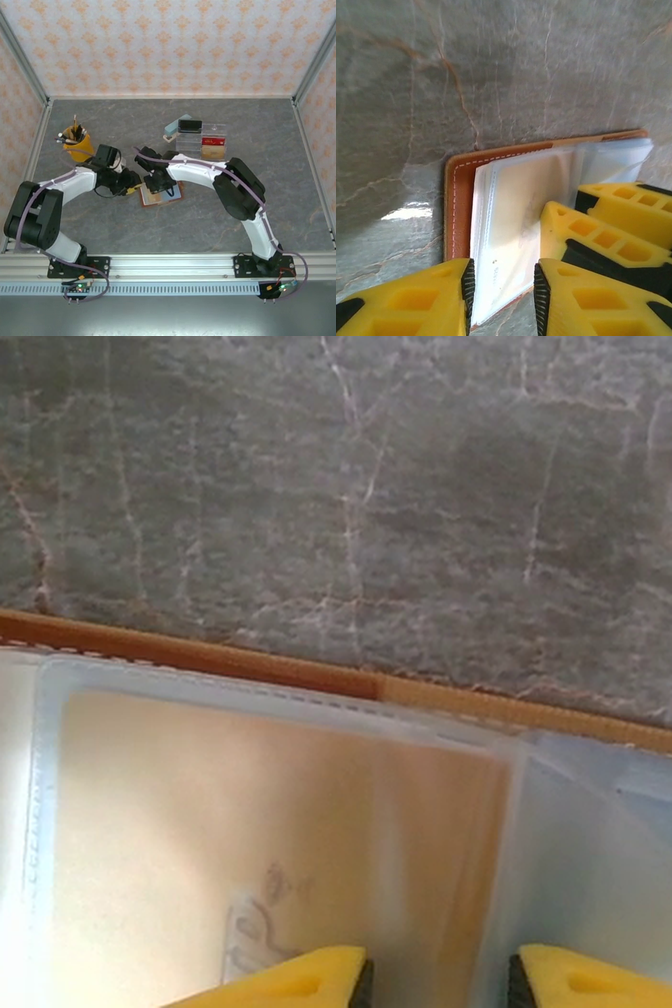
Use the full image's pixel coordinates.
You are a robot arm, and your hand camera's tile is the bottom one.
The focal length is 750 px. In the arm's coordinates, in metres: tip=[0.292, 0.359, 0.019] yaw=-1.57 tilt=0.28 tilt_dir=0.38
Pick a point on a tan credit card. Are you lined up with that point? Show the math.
Tan credit card: at (265, 798)
Spot straight below the gripper: (448, 974)
Error right in the image ≈ -0.023 m
Error up in the image ≈ 0.023 m
Image right, in the arm's axes = (cos(yaw), sin(yaw)) = (cos(-1.57), sin(-1.57)) = (0.001, -1.000)
Image up, in the arm's axes = (-sin(yaw), cos(yaw)) = (1.000, 0.001)
Move = error right × image right + error up × image up = -0.023 × (0.001, -1.000) + 0.023 × (1.000, 0.001) = (0.023, 0.023) m
Goal = tip + move = (0.292, 0.359) + (0.023, 0.023) = (0.315, 0.382) m
Distance to move = √(0.023² + 0.023²) = 0.033 m
Lined up (within 0.02 m)? 0.033 ≥ 0.02, so no
